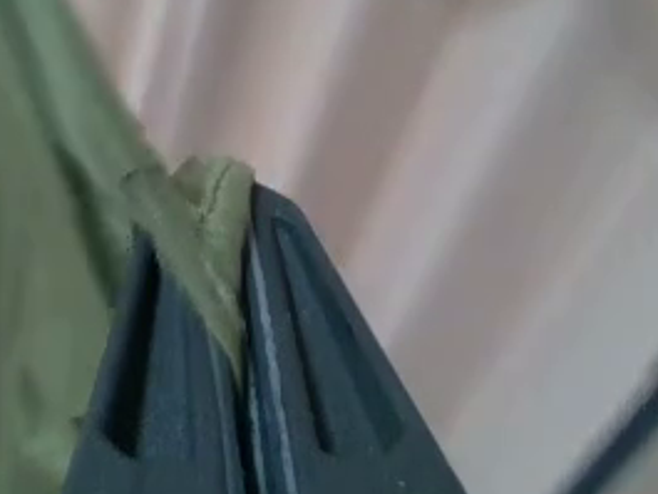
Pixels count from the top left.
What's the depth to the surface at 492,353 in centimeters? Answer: 87.8 cm.
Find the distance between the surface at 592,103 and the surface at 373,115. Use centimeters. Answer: 18.9 cm.
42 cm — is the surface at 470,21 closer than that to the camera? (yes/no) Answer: No.
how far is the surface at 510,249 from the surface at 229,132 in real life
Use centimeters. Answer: 31.3 cm.
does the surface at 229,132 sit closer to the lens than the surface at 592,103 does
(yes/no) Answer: No.
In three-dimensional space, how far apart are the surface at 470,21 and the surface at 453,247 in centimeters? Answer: 22.4 cm.
